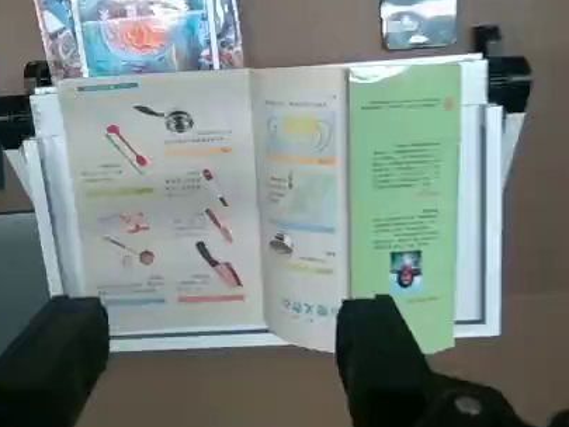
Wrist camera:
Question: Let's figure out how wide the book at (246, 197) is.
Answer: 0.329 metres.

